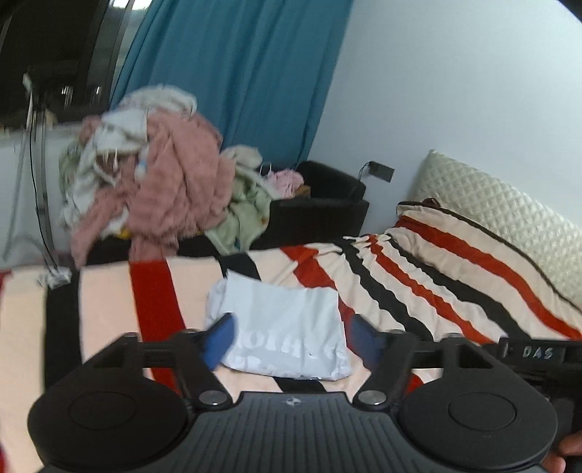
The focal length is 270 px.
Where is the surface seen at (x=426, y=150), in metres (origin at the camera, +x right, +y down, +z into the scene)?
(0.743, -0.590, 1.331)

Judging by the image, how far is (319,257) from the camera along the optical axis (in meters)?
0.82

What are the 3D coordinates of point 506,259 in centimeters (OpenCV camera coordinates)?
(88.5, 1.8, 88.2)

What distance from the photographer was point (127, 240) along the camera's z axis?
0.93 meters

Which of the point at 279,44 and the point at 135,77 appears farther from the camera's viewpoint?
the point at 279,44

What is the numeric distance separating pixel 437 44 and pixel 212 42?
1.32m

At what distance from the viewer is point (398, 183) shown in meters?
1.51

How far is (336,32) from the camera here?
4.927ft

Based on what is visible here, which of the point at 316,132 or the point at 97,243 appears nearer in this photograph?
the point at 97,243

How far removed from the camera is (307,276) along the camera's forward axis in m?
0.72

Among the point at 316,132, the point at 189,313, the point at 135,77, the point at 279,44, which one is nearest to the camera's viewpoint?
the point at 189,313

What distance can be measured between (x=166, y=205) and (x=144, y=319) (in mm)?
602

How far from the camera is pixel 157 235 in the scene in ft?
3.06

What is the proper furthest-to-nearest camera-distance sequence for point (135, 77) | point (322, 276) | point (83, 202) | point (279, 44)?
point (279, 44) > point (135, 77) > point (83, 202) > point (322, 276)

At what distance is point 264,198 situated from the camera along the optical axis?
4.289 feet

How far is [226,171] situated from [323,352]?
3.065 ft

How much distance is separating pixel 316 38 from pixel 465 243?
166.0cm

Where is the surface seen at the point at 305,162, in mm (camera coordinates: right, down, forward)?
(74, -682, 1925)

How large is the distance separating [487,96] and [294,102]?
1.28m

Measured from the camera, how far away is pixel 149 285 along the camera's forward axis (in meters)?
0.52

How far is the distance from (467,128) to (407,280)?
0.95 m

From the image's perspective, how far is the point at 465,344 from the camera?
79mm

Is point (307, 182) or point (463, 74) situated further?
point (307, 182)
